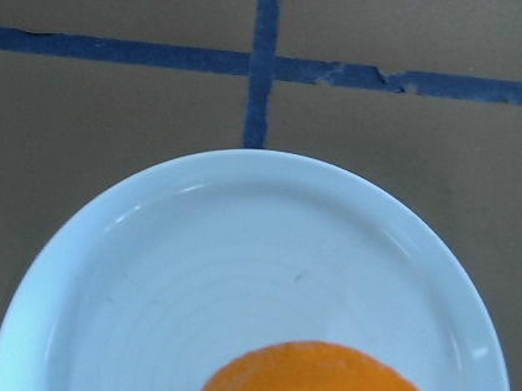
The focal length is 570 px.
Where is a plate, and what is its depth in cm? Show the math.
Location: (215, 255)
Endpoints: (11, 301), (481, 301)
Size in the image = 481 - 11 = 470 px
Real size ≈ 17.4 cm
Depth = focal length · real size / size in the image = 570 · 17.4 / 470 = 21.1 cm
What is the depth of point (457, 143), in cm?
22.8
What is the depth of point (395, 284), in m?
0.218
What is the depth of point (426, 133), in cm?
22.9
